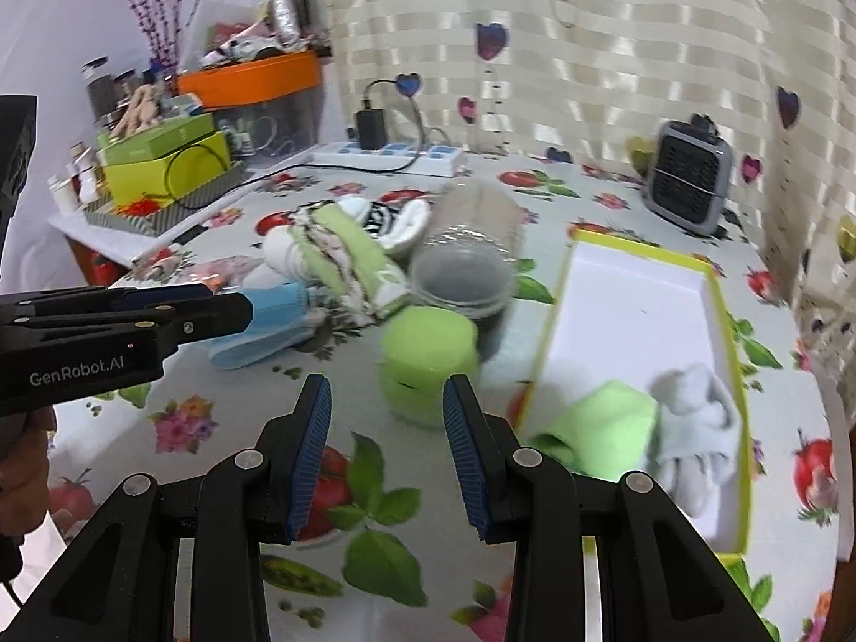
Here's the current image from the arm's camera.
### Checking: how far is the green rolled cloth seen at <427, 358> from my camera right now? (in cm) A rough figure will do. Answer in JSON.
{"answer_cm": 20}

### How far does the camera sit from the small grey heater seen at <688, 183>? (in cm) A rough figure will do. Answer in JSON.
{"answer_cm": 35}

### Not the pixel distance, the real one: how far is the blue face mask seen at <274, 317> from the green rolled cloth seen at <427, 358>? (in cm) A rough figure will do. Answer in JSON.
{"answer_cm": 14}

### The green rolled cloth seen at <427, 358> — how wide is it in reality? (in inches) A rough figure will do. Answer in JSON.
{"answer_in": 2}

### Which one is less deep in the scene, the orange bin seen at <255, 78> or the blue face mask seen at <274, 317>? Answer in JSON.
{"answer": "blue face mask"}

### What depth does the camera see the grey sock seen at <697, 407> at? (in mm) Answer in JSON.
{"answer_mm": 146}

